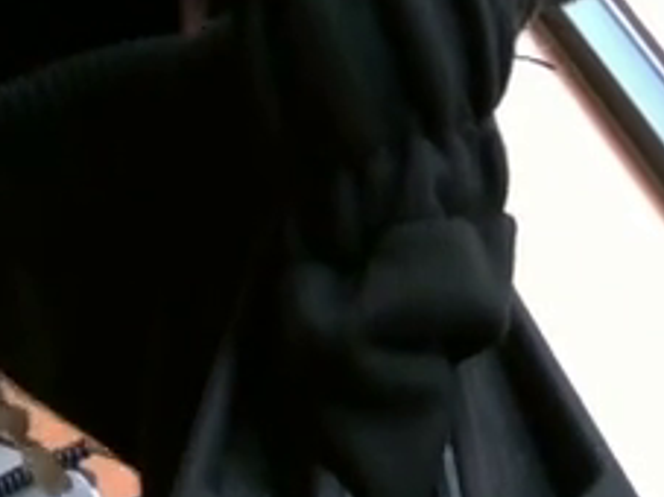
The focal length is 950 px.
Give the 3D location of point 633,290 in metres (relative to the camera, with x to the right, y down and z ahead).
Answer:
(0.377, 0.052, 1.195)

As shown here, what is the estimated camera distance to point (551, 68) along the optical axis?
1.308m

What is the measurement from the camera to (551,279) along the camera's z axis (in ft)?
3.908

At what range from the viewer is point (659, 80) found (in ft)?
4.286

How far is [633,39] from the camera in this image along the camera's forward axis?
4.346 ft

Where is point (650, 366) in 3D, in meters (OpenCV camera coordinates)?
(0.387, 0.143, 1.160)

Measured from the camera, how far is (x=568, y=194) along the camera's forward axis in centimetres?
123.5

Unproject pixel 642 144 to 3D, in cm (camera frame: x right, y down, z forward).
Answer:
(41.4, -14.0, 127.5)

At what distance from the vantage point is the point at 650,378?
1.156m

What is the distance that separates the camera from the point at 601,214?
1.228 m

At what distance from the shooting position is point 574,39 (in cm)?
131.8

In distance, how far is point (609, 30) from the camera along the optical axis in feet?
4.322
